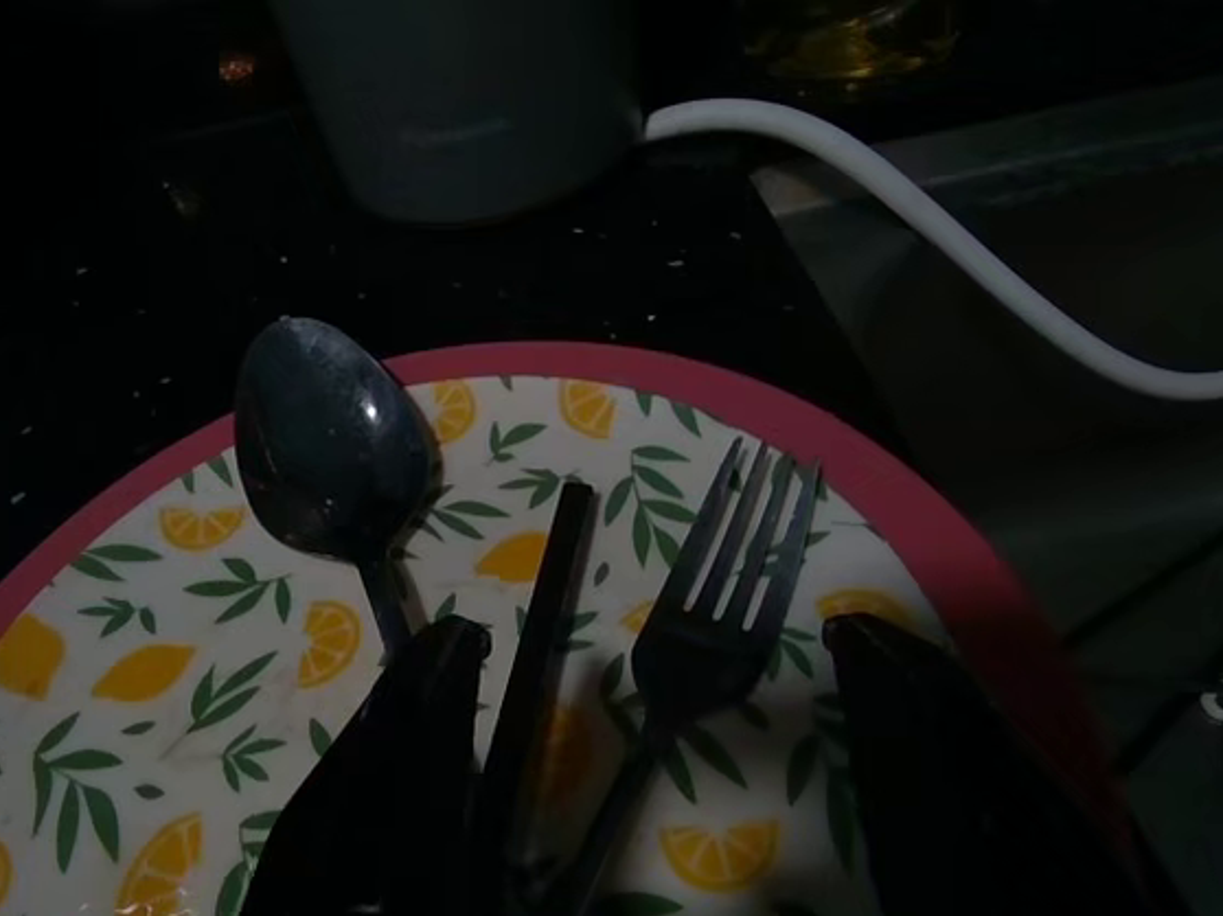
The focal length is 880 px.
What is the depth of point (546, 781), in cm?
15.0
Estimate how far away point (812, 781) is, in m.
0.14
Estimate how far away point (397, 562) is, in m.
0.19
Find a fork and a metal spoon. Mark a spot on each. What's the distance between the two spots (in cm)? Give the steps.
Fork: at (698, 662), depth ~ 15.7 cm
Metal spoon: at (334, 448), depth ~ 18.8 cm
Difference in the image plane ~ 8.4 cm
Depth difference = 18.8 - 15.7 = 3.1 cm
Total distance = sqrt(difference in the image plane**2 + depth difference**2) = sqrt(8.4**2 + 3.1**2) = 9.0 cm
